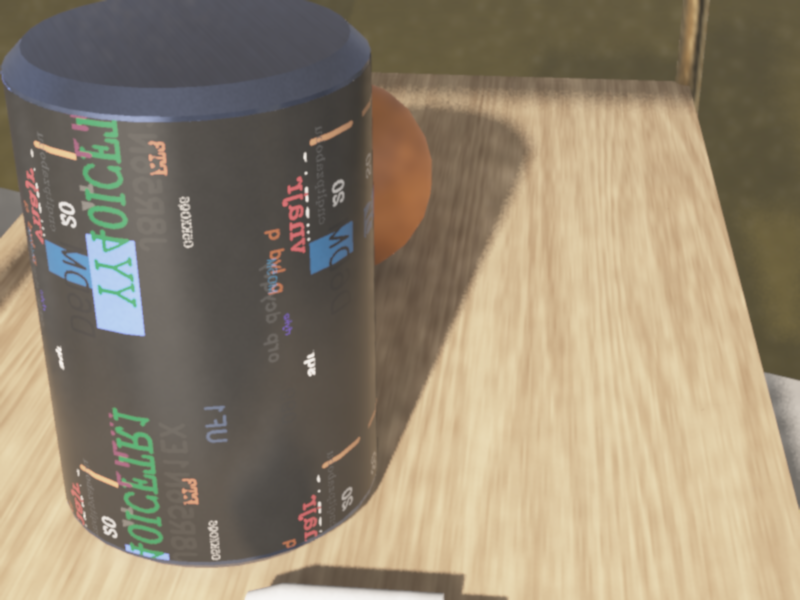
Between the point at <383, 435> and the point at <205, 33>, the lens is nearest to the point at <205, 33>.
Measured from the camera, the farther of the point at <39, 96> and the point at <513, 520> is the point at <513, 520>.
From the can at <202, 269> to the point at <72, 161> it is 3.1 cm.
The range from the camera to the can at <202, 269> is 25.4 cm.
